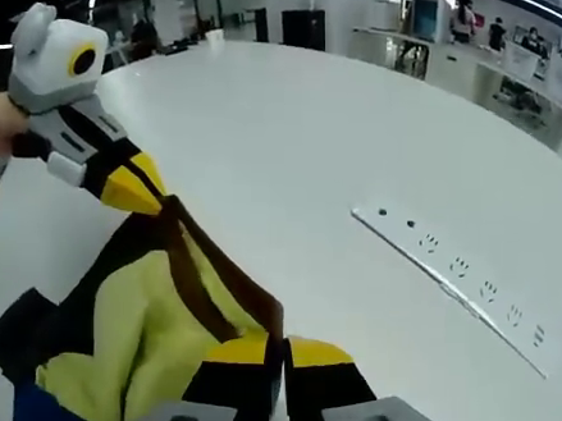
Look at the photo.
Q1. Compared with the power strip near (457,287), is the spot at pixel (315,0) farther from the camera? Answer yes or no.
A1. Yes.

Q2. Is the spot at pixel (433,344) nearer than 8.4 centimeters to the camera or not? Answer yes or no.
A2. No.

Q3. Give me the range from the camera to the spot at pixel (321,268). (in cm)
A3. The spot at pixel (321,268) sits about 24.0 centimeters away.

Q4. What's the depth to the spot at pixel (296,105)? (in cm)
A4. 50.6 centimeters, roughly.

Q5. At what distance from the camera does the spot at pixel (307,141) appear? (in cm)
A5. I'd estimate 39.9 centimeters.

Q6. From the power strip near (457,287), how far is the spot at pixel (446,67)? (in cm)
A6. It's about 199.8 centimeters.

